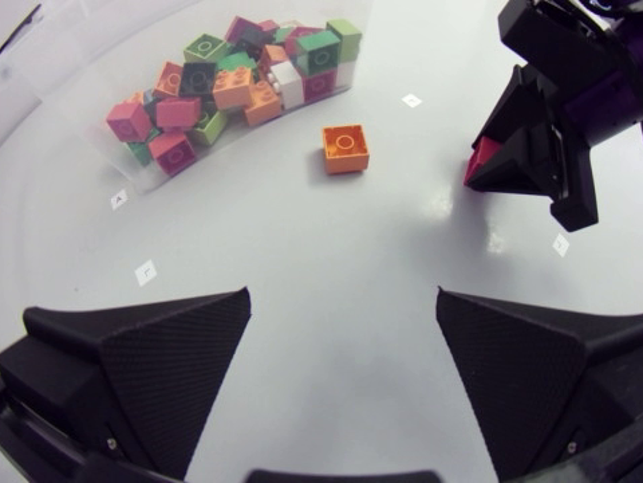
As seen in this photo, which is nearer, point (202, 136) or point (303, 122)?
point (202, 136)

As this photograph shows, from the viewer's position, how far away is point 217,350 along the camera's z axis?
0.08m

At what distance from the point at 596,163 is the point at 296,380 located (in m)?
0.38

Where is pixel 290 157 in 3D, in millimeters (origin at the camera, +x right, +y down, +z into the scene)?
(-26, -68, 241)

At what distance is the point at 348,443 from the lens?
0.531ft

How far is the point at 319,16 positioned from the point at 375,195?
0.14 meters

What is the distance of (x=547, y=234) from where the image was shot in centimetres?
20.7

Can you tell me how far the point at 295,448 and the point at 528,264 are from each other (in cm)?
21.5

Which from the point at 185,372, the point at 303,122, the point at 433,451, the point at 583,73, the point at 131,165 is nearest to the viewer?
the point at 185,372

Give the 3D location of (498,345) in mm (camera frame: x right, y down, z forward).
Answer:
(45, 28, 65)

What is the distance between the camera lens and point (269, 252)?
0.21 m

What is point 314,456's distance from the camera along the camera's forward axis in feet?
0.52

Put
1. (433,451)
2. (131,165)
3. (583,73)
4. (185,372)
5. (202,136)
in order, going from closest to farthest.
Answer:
(185,372) → (583,73) → (433,451) → (131,165) → (202,136)

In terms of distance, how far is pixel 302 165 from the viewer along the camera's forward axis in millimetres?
238

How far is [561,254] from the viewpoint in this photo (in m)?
0.20

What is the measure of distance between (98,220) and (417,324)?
28.4 cm

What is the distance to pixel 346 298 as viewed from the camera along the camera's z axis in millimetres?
198

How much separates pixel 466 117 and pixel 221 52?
0.23m

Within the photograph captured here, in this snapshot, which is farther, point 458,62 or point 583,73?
point 458,62

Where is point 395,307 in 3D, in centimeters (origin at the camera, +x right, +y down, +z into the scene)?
(4.9, 4.4, 19.4)

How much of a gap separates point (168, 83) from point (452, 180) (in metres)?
0.22

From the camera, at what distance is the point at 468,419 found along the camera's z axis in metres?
0.16

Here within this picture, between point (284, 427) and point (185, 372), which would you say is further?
point (284, 427)
